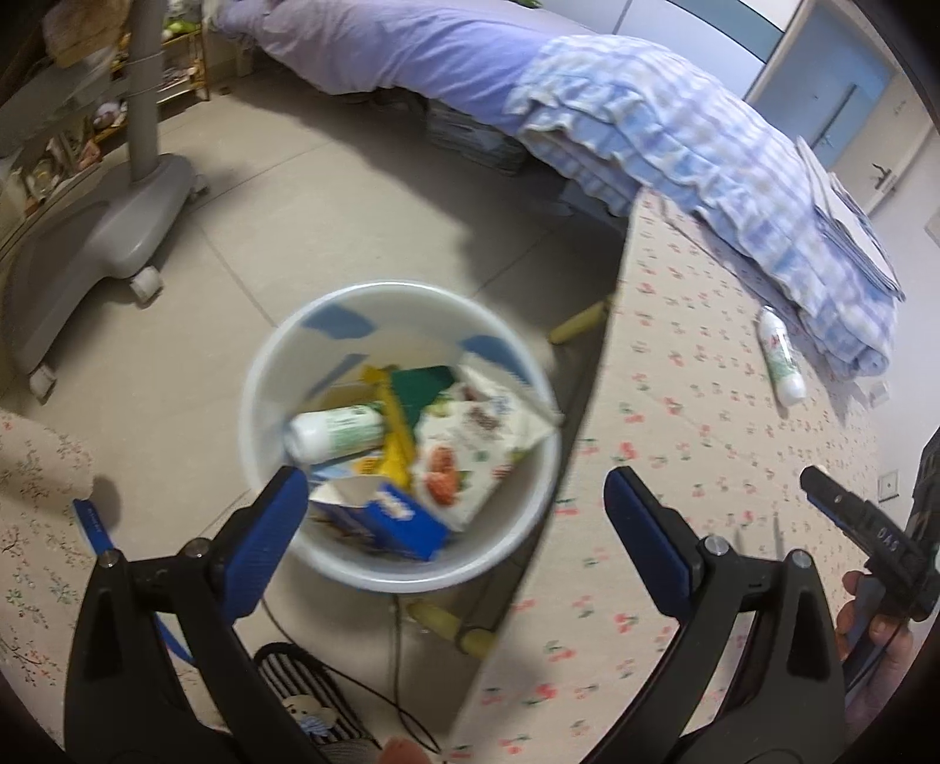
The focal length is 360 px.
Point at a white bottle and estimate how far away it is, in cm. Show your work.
Location: (318, 436)
Edge pixels: (331, 409), (337, 458)
Span in the image = √((337 − 331)² + (458 − 409)²) = 49 px
Actual span ≈ 3.6 cm
Distance = focal length × actual span / span in the image = 360 × 3.6 / 49 = 26.4 cm
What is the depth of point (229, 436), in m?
0.436
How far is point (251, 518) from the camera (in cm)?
7.5
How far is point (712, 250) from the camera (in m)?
0.347
